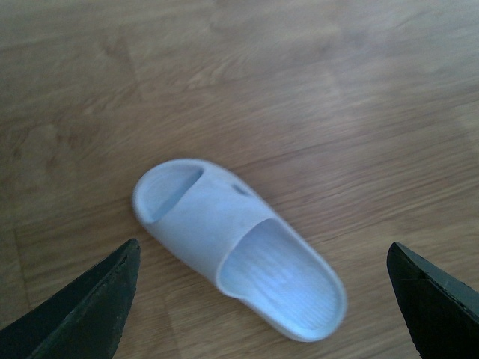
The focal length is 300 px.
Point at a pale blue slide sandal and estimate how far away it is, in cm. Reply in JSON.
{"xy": [203, 210], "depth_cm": 28.6}
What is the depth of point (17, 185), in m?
0.333
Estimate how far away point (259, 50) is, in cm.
42.5
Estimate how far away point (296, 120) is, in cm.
39.8
